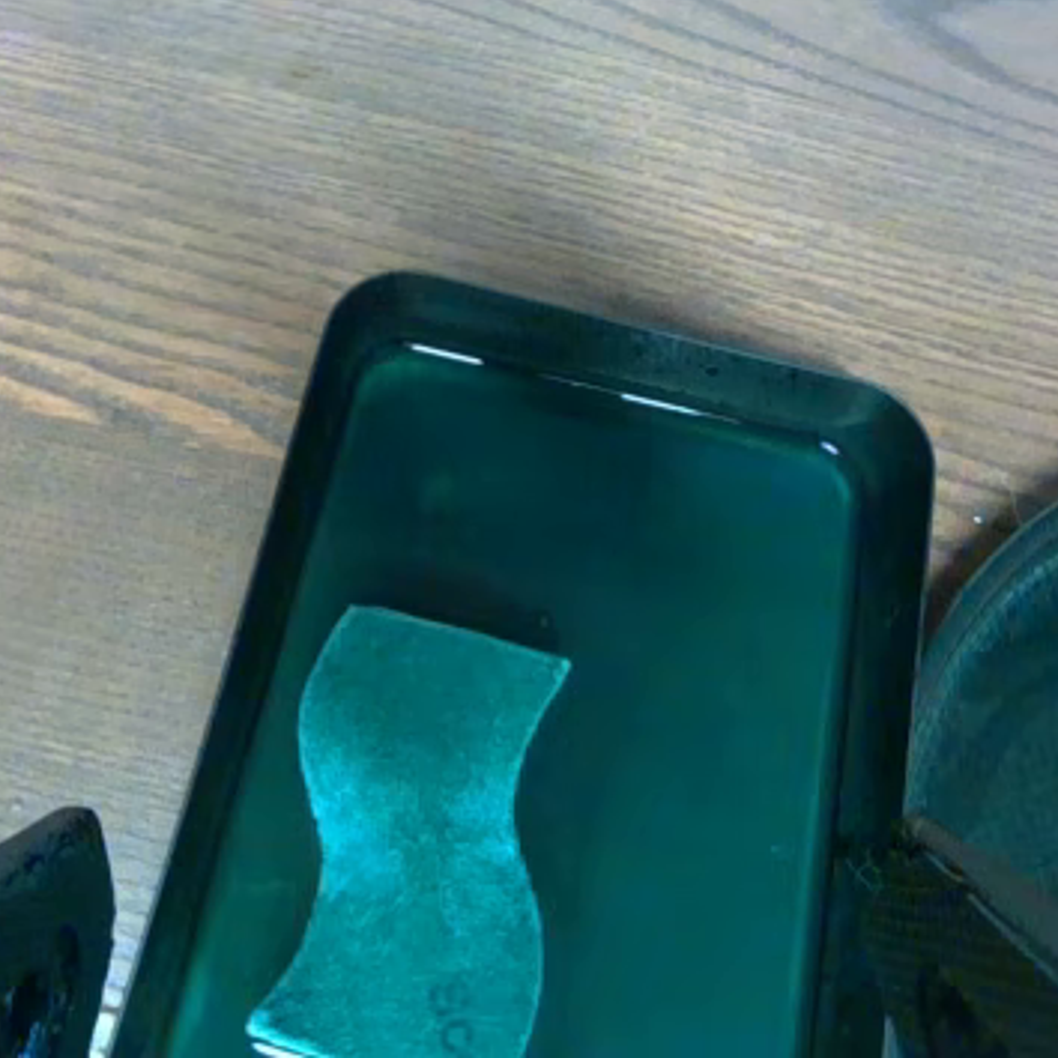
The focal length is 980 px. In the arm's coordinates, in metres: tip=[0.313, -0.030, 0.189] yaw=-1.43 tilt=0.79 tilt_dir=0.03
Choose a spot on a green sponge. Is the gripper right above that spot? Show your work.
Green sponge: at (410, 835)
Going straight down, the gripper lands at: (411, 854)
Gap right in the picture ≈ 0.000 m
Gap up in the picture ≈ 0.004 m
Picture right, in the arm's axes = (cos(yaw), sin(yaw)) = (cos(-1.43), sin(-1.43)) = (0.140, -0.990)
Picture up, in the arm's axes = (-sin(yaw), cos(yaw)) = (0.990, 0.140)
Move = gap right × picture right + gap up × picture up = 0.000 × (0.140, -0.990) + 0.004 × (0.990, 0.140) = (0.004, 0.001) m
Target = tip + move = (0.313, -0.030) + (0.004, 0.001) = (0.317, -0.029) m
Length of the move = √(0.004² + 0.001²) = 0.004 m
Lined up (within 0.02 m)? 0.004 < 0.02, so yes
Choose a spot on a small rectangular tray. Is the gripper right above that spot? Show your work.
Small rectangular tray: at (727, 401)
Going straight down, the gripper lands at: (411, 854)
Gap right in the picture ≈ 0.101 m
Gap up in the picture ≈ 0.143 m
Picture right, in the arm's axes = (cos(yaw), sin(yaw)) = (cos(-1.43), sin(-1.43)) = (0.140, -0.990)
Picture up, in the arm's axes = (-sin(yaw), cos(yaw)) = (0.990, 0.140)
Move = gap right × picture right + gap up × picture up = 0.101 × (0.140, -0.990) + 0.143 × (0.990, 0.140) = (0.156, -0.080) m
Target = tip + move = (0.313, -0.030) + (0.156, -0.080) = (0.469, -0.110) m
Length of the move = √(0.156² + (-0.080)²) = 0.175 m
Lined up (within 0.02 m)? 0.175 ≥ 0.02, so no
